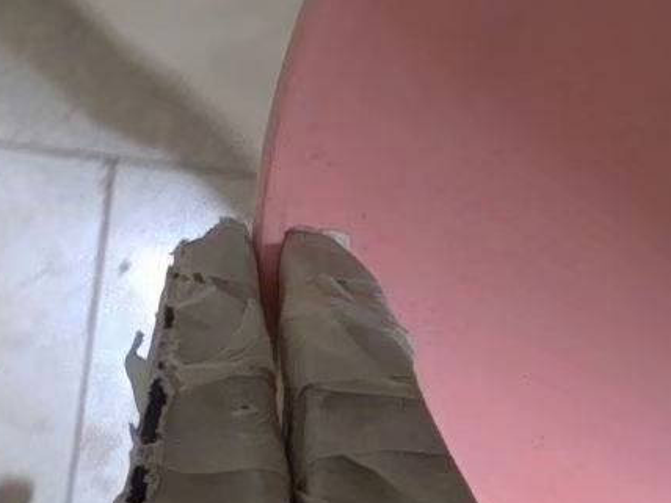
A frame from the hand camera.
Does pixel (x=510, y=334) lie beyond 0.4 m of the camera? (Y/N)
N.
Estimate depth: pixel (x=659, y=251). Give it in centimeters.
19 cm.
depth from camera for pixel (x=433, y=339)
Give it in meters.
0.18 m.
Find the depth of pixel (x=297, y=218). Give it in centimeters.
15 cm.
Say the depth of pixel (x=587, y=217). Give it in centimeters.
19 cm.
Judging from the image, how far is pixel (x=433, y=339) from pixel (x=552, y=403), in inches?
1 in.
